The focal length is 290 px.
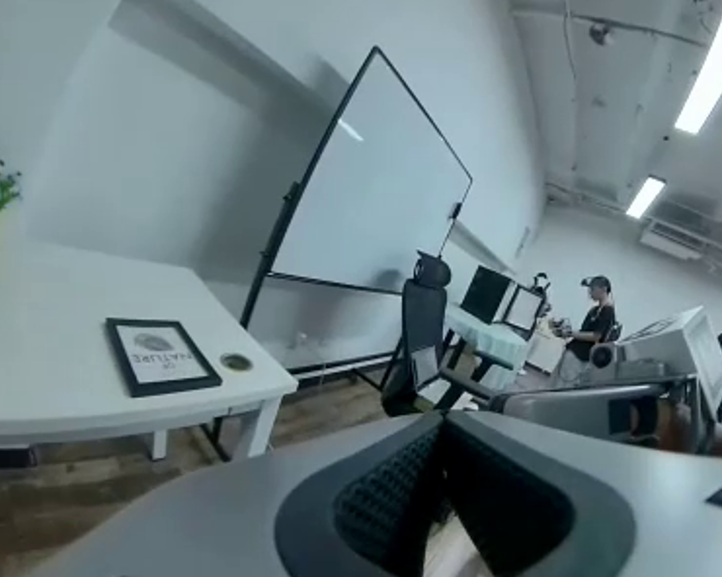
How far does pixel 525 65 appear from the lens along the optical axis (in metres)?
1.93

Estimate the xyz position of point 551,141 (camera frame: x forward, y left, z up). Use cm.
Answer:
(283.9, -225.4, 183.1)

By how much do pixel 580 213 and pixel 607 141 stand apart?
6.259 feet

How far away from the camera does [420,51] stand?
46.57 inches

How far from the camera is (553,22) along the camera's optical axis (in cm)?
134.4

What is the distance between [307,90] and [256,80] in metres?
0.19

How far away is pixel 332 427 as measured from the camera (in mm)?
1638

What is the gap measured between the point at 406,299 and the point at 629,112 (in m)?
2.98

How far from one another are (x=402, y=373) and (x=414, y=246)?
0.71 m

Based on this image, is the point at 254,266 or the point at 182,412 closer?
the point at 182,412

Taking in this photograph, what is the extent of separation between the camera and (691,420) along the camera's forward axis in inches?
3.84

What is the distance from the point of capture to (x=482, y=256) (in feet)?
10.79

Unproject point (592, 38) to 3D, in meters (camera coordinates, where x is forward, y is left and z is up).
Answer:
(1.099, -1.354, 1.607)

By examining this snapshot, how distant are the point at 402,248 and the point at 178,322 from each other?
3.773ft

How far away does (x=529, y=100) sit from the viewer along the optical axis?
2273 millimetres

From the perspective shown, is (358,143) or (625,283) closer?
(358,143)

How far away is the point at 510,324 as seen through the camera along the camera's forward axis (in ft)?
9.12

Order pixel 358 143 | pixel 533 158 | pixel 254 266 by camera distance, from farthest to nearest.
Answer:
1. pixel 533 158
2. pixel 254 266
3. pixel 358 143

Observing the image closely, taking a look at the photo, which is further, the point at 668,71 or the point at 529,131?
the point at 529,131

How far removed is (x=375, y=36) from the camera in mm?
990

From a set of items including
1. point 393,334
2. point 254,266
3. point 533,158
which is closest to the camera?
point 254,266

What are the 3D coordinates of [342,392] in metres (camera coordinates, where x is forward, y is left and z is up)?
(2.023, 0.142, -0.717)

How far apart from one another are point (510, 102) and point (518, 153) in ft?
2.29
